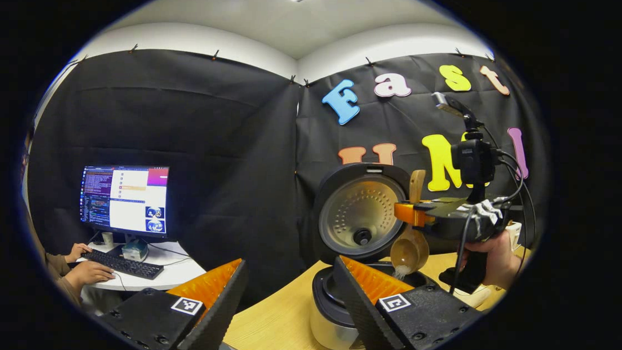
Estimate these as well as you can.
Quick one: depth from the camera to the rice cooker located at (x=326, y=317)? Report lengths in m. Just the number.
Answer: 0.174
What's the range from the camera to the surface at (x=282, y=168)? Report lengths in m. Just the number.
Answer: 1.072
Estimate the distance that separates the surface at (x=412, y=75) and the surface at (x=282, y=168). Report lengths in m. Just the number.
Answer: 1.057
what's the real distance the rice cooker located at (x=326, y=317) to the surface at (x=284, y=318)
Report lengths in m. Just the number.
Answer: 0.229
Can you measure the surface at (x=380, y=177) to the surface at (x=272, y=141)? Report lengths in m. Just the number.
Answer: 0.843
